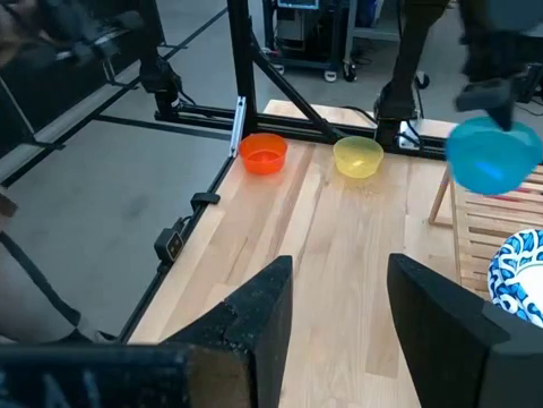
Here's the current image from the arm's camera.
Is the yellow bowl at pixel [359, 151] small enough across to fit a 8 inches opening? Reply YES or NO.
YES
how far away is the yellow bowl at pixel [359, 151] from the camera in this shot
That's 87.0 centimetres.
